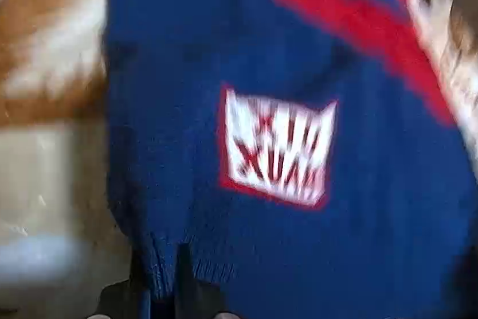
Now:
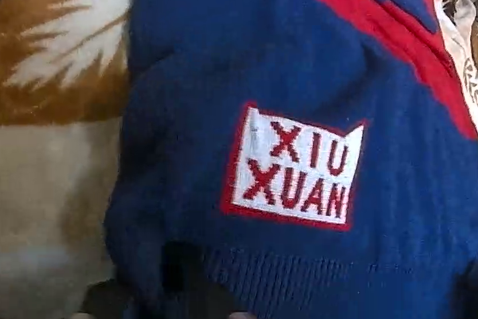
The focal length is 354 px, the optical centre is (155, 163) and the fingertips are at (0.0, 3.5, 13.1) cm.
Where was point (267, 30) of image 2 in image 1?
[237, 29]
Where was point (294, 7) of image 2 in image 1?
[263, 9]
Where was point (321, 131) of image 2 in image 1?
[295, 116]
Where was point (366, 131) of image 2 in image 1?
[337, 112]
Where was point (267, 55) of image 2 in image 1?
[239, 51]
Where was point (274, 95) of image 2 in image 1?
[249, 84]
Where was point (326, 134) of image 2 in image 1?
[299, 119]
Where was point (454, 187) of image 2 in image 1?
[436, 169]
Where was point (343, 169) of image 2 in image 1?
[317, 148]
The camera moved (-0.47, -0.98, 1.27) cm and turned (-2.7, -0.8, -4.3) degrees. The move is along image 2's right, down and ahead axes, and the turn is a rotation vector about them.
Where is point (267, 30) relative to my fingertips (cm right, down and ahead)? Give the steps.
Match in image 1: (237, 29)
Lens distortion: too large to triangulate
Depth: about 16.4 cm
Right of the camera: about 5.7 cm
Down from the camera: about -6.8 cm
Offset = (right, down, depth) - fingertips = (5.7, -6.8, 16.4) - (0.0, 3.5, 13.1) = (5.7, -10.3, 3.3) cm
Between the fingers? no
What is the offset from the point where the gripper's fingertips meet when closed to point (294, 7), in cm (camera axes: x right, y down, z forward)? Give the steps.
Match in image 1: (263, 9)
Lens distortion: too large to triangulate
Depth: about 18.0 cm
Right of the camera: about 8.1 cm
Down from the camera: about -9.0 cm
Offset = (right, down, depth) - fingertips = (8.1, -9.0, 18.0) - (0.0, 3.5, 13.1) = (8.1, -12.5, 4.9) cm
Between the fingers? no
